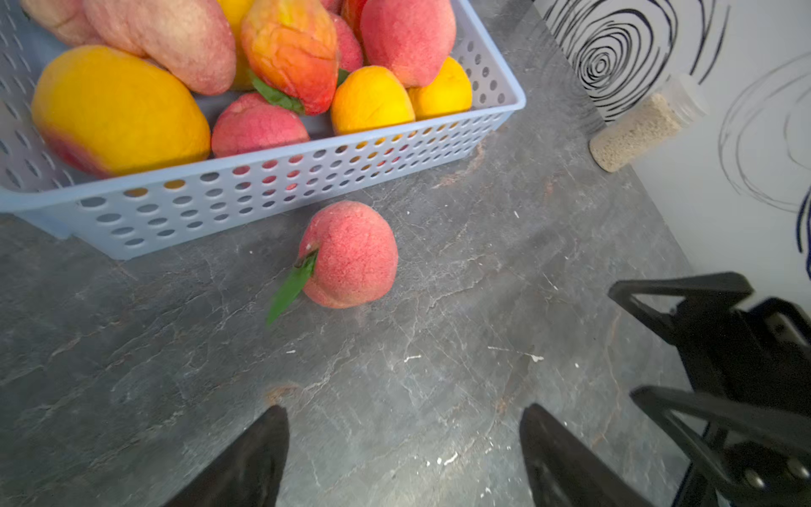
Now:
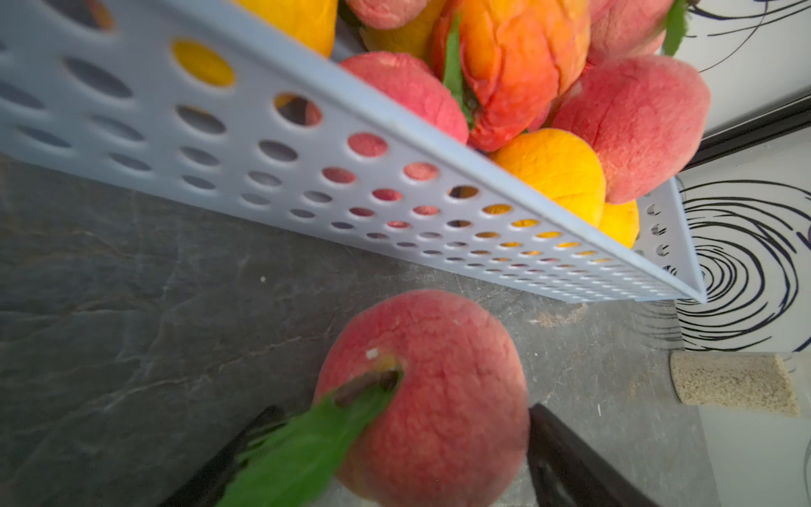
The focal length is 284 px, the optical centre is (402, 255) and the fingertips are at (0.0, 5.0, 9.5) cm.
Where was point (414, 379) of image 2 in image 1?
[322, 243]
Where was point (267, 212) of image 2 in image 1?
[231, 220]
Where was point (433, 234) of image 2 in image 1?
[312, 180]
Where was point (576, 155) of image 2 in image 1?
[369, 82]
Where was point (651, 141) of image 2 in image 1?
[411, 40]
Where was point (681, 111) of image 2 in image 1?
[415, 12]
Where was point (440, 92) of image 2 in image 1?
[267, 112]
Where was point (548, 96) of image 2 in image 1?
[326, 70]
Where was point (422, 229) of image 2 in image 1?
[304, 182]
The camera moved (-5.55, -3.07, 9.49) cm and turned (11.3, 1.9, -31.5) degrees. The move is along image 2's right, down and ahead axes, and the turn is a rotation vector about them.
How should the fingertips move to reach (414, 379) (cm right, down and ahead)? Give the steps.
In image 1: (322, 243)
Lens distortion: small
Without the rotation = (322, 243) rotated by (-11.3, -1.9, 31.5) degrees = (316, 254)
Parallax in y = 254 − 379 = -125 px
Pixels from centre = 254 − 255 = -1 px
Depth = (focal length × move down − pixels from centre × move ahead) / parallax = (284 × (-3.07) − (-1) × 9.49) / (-125) = (-871.88 − (-9.49)) / (-125) = -862.39 / (-125) = 6.9 cm
Right of the camera ≈ 0.3 cm
Down from the camera ≈ 2.8 cm
From the fingertips = (right, down, depth) − fingertips = (0.3, 2.8, 6.9) − (0.0, 5.0, 9.5) = (0.3, -2.2, -2.6) cm
Between the fingers? no
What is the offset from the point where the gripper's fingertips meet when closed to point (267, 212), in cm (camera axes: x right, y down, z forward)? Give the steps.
In image 1: (231, 220)
Lens distortion: small
Without the rotation = (231, 220) rotated by (-11.3, -1.9, 31.5) degrees = (253, 188)
Parallax in y = 188 − 212 = -24 px
Pixels from centre = 188 − 255 = -67 px
Depth = (focal length × move down − pixels from centre × move ahead) / parallax = (284 × (-3.07) − (-67) × 9.49) / (-24) = (-871.88 − (-635.83)) / (-24) = -236.05 / (-24) = 9.8 cm
Right of the camera = (x − centre x) × depth / focal length = (267 − 402) × 9.8 / 284 = -4.7 cm
Down from the camera = (y − centre y) × depth / focal length = (212 − 255) × 9.8 / 284 = -1.5 cm
From the fingertips = (right, down, depth) − fingertips = (-4.7, -1.5, 9.8) − (0.0, 5.0, 9.5) = (-4.7, -6.5, 0.3) cm
Between the fingers? no
